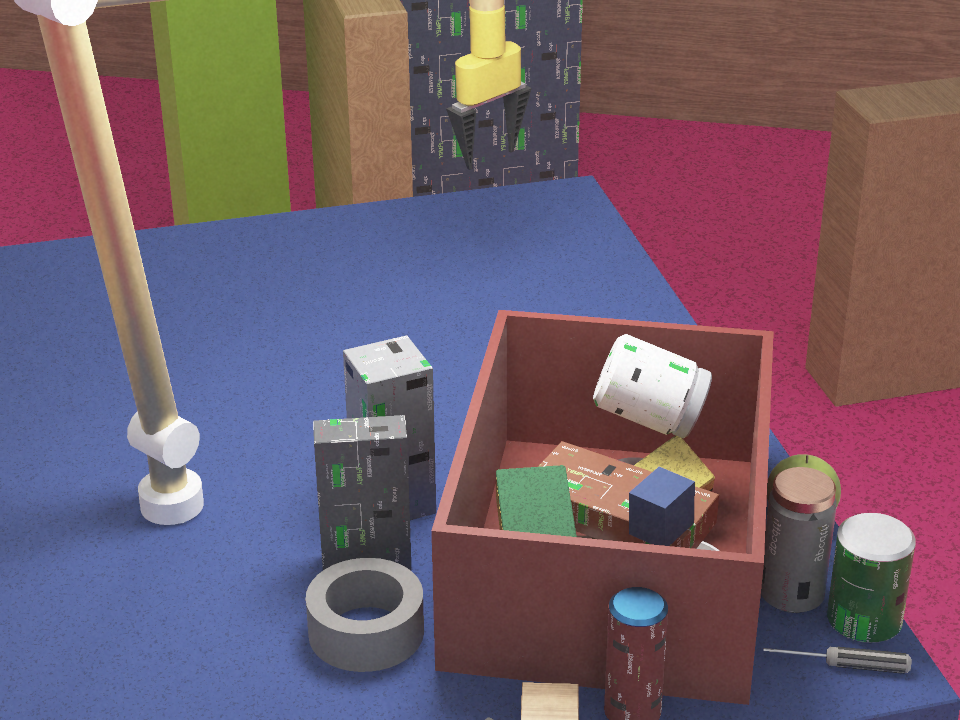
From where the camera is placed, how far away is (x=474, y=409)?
1.747 metres

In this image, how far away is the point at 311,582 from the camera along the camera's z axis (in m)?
1.709

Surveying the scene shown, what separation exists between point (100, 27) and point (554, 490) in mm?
3544

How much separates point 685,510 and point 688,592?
113 millimetres

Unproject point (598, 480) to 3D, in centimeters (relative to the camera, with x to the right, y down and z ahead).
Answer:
(11.9, 12.1, 174.4)

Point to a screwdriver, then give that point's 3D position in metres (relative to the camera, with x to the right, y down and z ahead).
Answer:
[860, 659], at (0.364, 0.286, 1.658)

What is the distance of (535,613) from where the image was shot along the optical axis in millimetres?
1612

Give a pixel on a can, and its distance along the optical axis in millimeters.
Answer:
[635, 654], 1546 millimeters

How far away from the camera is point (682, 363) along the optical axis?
70.52 inches

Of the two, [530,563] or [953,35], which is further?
[953,35]

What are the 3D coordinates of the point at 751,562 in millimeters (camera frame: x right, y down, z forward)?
(241, 180, 1540)

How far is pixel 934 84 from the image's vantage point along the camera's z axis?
3294 mm

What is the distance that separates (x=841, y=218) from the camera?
3.331m

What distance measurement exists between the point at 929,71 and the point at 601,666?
318.1cm

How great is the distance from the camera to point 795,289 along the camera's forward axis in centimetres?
389.1

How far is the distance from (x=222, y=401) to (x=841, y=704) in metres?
0.829

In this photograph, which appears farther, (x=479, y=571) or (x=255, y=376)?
(x=255, y=376)

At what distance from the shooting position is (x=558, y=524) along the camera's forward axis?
164.9 centimetres

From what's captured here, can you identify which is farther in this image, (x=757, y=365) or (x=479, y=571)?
(x=757, y=365)
